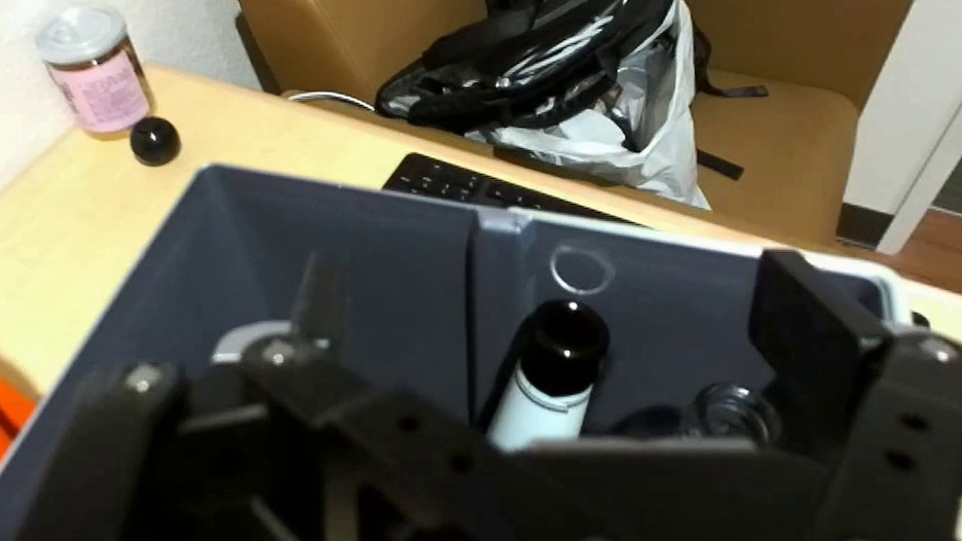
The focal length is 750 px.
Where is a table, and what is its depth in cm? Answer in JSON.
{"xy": [255, 132], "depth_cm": 79.2}
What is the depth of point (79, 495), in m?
0.086
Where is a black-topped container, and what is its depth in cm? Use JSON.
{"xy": [564, 348], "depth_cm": 23.0}
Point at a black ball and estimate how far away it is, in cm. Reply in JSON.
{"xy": [153, 142], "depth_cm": 75.7}
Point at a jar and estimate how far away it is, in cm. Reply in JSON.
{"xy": [98, 79], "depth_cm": 74.3}
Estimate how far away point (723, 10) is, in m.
1.221
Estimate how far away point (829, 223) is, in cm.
111.2
